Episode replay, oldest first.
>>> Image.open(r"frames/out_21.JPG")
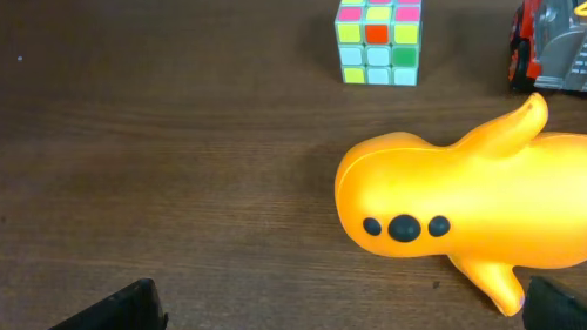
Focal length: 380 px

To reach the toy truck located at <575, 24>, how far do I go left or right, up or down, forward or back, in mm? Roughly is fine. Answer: 125 mm to the right, then 50 mm up, then 149 mm forward
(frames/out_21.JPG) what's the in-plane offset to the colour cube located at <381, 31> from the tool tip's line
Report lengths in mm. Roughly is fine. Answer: 22 mm to the right, then 40 mm up
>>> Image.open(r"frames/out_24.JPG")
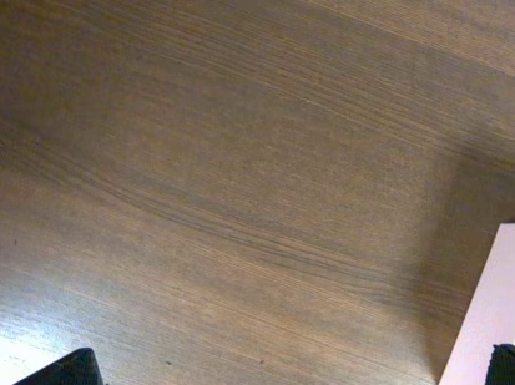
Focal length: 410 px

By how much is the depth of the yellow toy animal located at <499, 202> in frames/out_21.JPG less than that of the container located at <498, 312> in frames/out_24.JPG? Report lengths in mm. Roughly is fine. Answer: 203 mm
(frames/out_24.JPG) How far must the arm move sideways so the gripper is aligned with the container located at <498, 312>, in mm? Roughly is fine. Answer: 180 mm to the right
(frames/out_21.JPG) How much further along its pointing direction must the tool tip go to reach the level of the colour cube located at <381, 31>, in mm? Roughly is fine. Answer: ~195 mm
